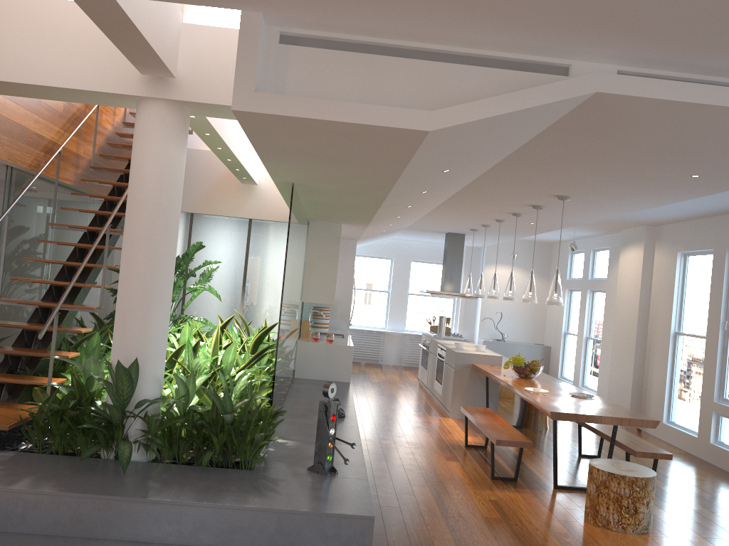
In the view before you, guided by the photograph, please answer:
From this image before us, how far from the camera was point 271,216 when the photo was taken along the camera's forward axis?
8146 millimetres

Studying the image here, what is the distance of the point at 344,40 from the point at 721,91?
1.73 m

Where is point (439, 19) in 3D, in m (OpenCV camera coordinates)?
(0.32, -1.07, 2.66)

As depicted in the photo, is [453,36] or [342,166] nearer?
[453,36]

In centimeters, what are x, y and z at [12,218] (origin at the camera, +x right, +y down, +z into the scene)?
(-303, -47, 544)

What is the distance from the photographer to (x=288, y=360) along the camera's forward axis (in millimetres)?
6208

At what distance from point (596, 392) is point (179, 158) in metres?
7.93

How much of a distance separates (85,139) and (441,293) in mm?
5525

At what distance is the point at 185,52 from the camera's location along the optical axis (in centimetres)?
386

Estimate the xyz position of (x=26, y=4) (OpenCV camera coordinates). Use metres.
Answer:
(-2.04, -1.62, 3.81)

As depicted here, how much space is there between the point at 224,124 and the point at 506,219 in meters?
3.77

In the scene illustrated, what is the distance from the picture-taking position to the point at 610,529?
4.45 m

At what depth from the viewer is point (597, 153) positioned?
13.1 ft

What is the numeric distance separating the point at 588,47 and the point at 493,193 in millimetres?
3093

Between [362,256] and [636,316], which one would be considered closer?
[636,316]

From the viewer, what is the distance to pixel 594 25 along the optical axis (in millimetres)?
2586

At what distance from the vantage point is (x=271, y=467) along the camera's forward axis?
3.93m

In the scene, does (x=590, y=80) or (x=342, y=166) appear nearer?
(x=590, y=80)

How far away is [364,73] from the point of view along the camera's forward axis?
2.92 meters

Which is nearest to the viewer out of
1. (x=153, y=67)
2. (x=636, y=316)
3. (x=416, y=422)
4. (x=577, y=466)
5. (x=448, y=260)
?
(x=153, y=67)

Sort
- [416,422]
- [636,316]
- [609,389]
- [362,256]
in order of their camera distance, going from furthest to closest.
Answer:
[362,256] > [609,389] > [636,316] > [416,422]

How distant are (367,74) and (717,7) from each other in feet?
4.66

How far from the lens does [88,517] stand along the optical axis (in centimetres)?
319
